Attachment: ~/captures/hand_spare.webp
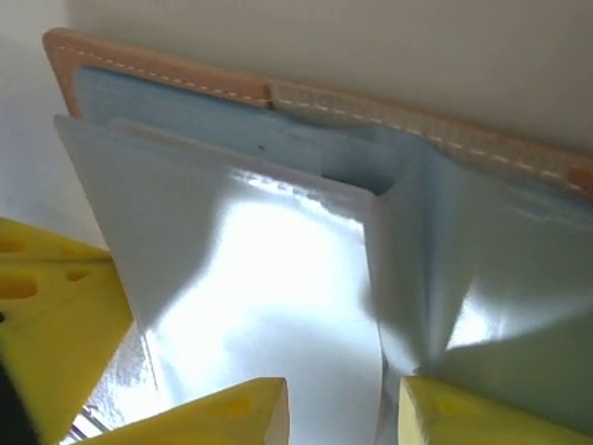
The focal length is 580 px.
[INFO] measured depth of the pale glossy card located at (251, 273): 9.7 cm
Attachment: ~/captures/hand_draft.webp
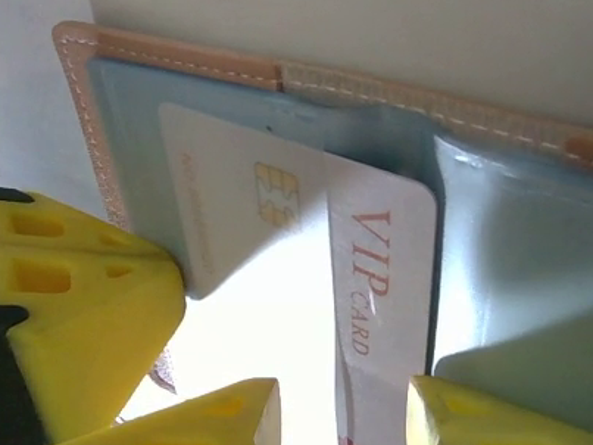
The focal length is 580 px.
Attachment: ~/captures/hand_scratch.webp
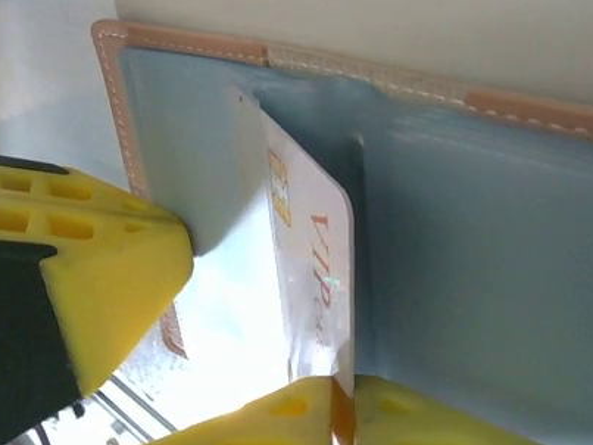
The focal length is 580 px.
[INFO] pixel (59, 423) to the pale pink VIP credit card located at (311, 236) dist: 36.2 cm
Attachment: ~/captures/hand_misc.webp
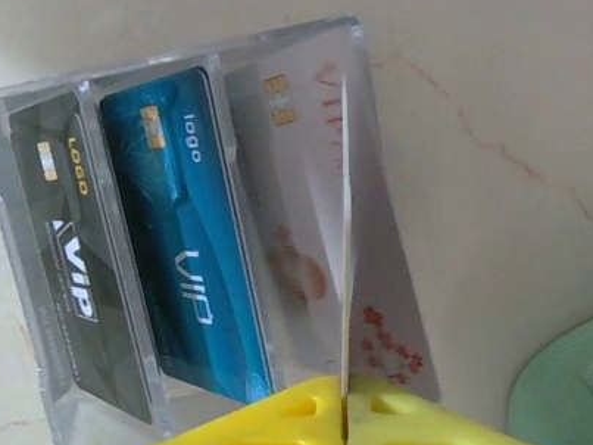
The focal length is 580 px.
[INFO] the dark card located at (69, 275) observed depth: 17.6 cm
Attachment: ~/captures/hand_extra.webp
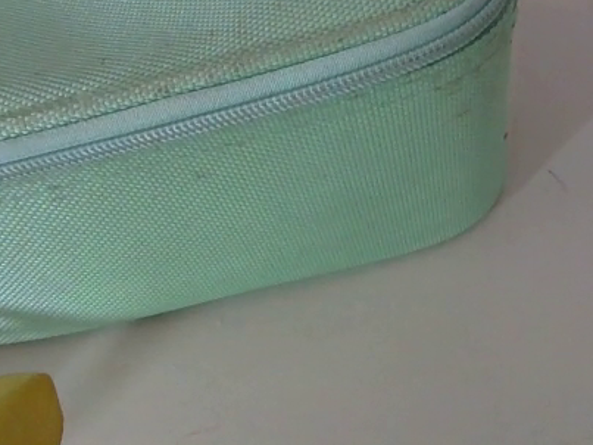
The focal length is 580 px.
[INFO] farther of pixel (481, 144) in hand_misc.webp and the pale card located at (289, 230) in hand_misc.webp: pixel (481, 144) in hand_misc.webp
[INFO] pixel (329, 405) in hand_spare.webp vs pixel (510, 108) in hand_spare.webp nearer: pixel (510, 108) in hand_spare.webp
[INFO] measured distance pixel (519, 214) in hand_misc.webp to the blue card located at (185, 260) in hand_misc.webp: 11.0 cm
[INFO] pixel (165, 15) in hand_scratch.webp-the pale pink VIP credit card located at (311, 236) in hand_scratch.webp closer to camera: the pale pink VIP credit card located at (311, 236) in hand_scratch.webp
